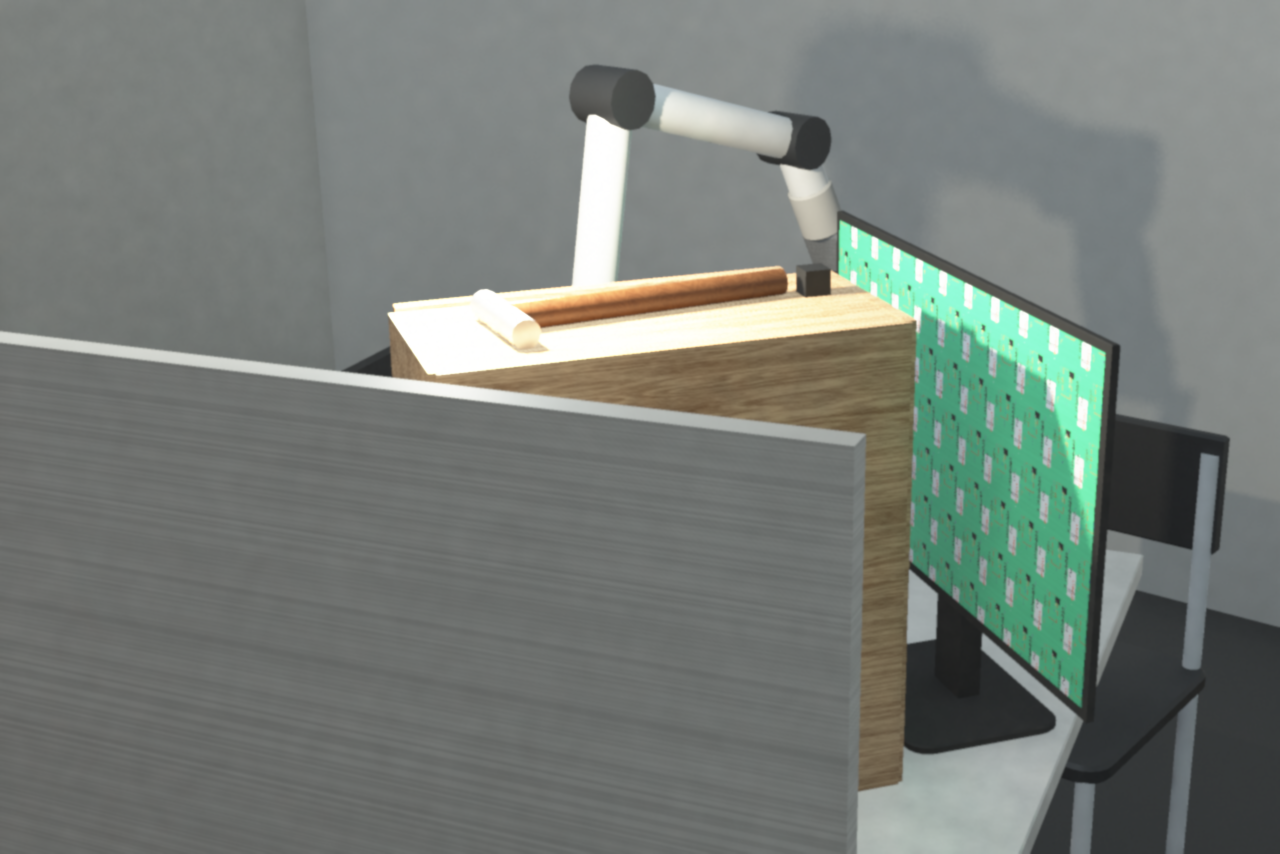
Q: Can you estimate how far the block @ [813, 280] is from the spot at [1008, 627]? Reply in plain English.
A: Somewhere around 0.39 m.
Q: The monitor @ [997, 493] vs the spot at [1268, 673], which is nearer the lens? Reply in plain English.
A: Closer: the monitor @ [997, 493]
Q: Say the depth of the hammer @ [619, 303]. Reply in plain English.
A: Its depth is about 1.57 m.
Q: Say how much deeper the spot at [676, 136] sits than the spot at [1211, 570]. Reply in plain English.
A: Around 0.64 m, I think.
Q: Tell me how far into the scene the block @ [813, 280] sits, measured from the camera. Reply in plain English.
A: About 1.63 m from the camera.
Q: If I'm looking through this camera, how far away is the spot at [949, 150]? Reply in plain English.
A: 4.18 m or so.
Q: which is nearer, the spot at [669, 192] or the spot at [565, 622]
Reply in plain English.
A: The spot at [565, 622].
